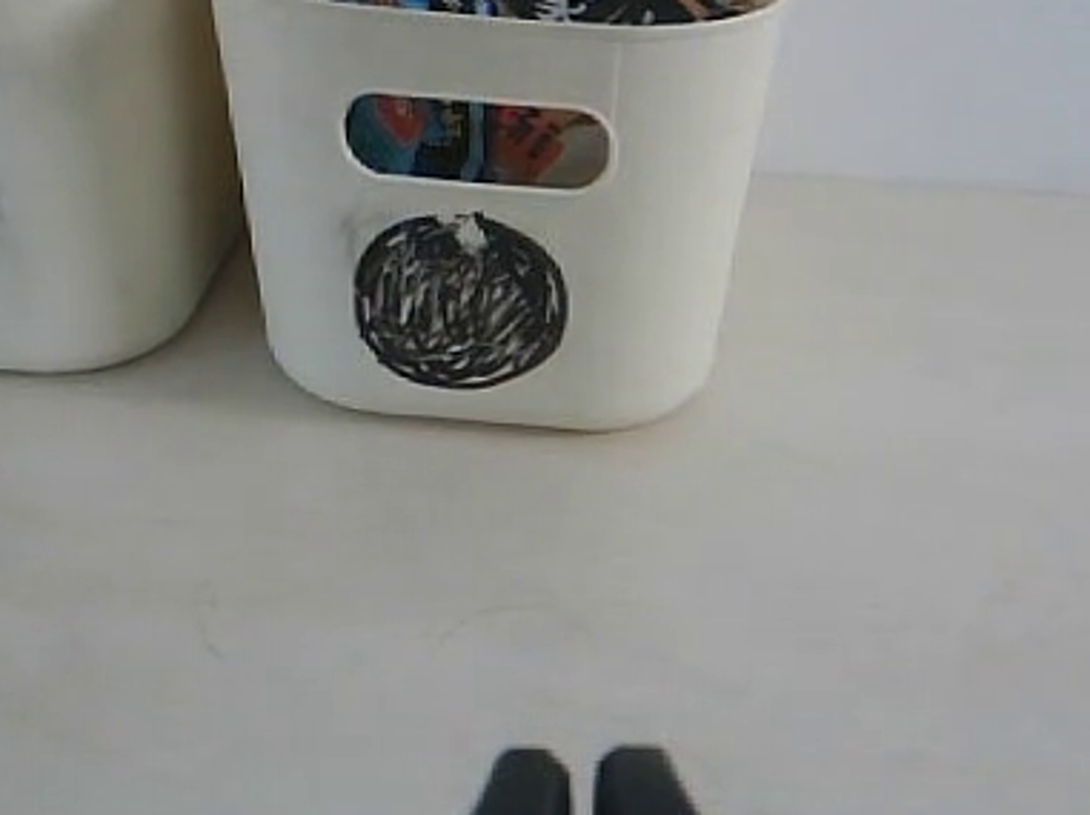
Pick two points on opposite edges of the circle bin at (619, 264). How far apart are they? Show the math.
Real span ≈ 15.7 cm
Edge pixels: (238, 135), (756, 135)
Apparent span = 756 - 238 = 518 px
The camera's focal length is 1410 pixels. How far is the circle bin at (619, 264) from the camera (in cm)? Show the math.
Depth = focal length · real span / apparent span = 1410 · 15.7 / 518 = 42.7 cm
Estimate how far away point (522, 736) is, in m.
0.36
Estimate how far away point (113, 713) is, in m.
0.36
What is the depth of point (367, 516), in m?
0.43
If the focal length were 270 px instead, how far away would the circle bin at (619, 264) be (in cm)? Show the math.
Depth = focal length · real span / apparent span = 270 · 15.7 / 518 = 8.2 cm
